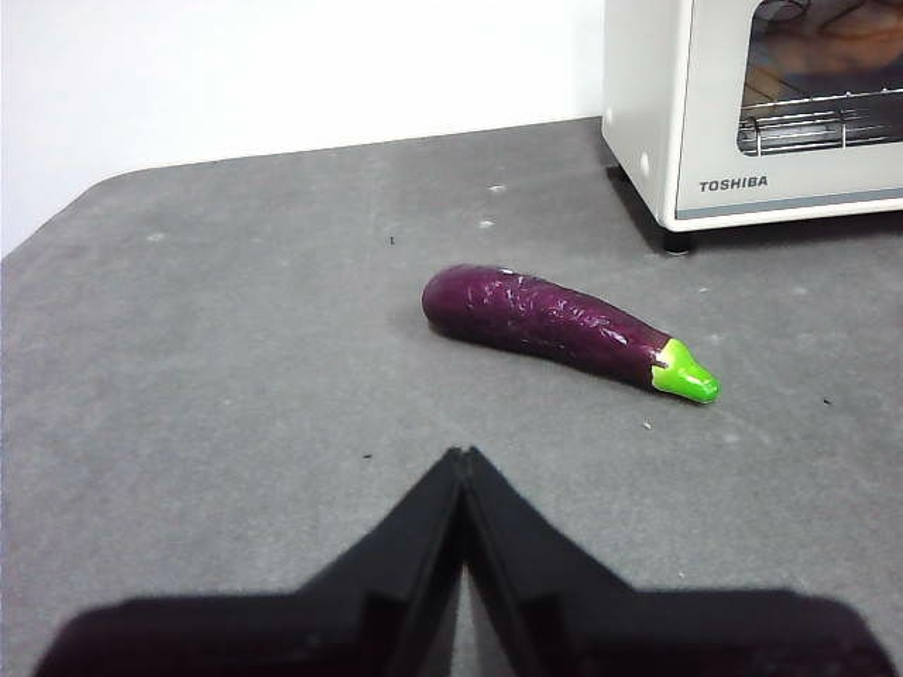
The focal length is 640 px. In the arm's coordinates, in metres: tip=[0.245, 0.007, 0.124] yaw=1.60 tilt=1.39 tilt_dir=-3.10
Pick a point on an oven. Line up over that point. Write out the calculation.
Oven: pixel (762, 113)
Spot straight below the gripper: below the picture
Error right in the picture ≈ 0.173 m
Error up in the picture ≈ 0.291 m
Picture right, in the arm's axes = (cos(yaw), sin(yaw)) = (cos(1.60), sin(1.60)) = (-0.029, 1.000)
Picture up, in the arm's axes = (-sin(yaw), cos(yaw)) = (-1.000, -0.029)
Move = error right × picture right + error up × picture up = 0.173 × (-0.029, 1.000) + 0.291 × (-1.000, -0.029) = (-0.296, 0.165) m
Target = tip + move = (0.245, 0.007) + (-0.296, 0.165) = (-0.051, 0.172) m
Length of the move = √((-0.296)² + 0.165²) = 0.339 m
Lined up to begin with (within 0.02 m)? 0.339 ≥ 0.02, so no
